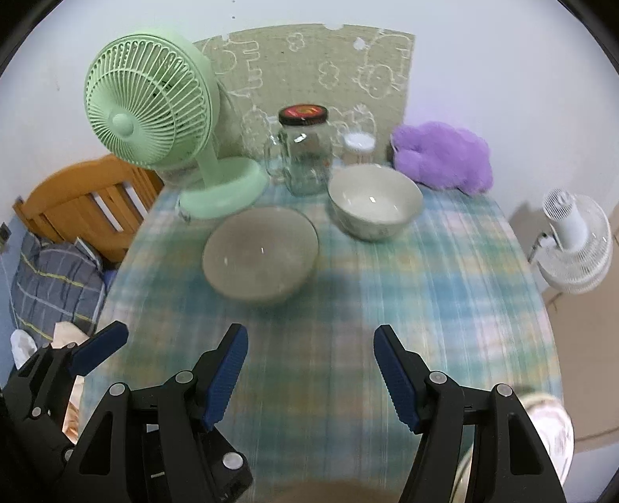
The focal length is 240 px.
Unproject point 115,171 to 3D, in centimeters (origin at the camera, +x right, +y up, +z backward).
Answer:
(-47.4, 20.6, -43.3)

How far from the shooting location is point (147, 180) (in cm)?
46.1

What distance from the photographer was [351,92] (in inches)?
14.38

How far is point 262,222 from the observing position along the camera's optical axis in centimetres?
28.1

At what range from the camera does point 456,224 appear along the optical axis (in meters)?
0.348

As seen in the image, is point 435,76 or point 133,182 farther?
point 133,182

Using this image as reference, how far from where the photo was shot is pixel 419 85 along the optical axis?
0.335 m

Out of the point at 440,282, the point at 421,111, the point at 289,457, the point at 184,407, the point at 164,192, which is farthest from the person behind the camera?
the point at 164,192

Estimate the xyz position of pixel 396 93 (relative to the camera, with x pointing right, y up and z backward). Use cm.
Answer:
(15.6, 29.0, -35.6)

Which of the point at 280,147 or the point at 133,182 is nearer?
the point at 280,147

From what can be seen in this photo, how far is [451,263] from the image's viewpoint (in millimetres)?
301

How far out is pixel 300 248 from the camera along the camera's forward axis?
0.873 ft

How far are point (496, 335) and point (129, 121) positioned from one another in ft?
1.678

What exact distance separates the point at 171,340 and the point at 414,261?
12.88 inches

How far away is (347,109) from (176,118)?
30.8 cm

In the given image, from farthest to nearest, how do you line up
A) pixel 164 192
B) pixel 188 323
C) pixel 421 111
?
pixel 164 192
pixel 421 111
pixel 188 323

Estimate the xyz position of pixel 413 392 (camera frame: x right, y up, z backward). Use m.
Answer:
(0.036, -0.047, -0.067)

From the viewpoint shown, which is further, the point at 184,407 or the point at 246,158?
the point at 246,158

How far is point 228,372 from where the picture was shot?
87mm

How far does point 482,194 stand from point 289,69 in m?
0.442

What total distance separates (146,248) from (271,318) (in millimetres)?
253

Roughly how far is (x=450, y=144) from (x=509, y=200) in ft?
1.145

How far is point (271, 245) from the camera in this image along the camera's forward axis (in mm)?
286
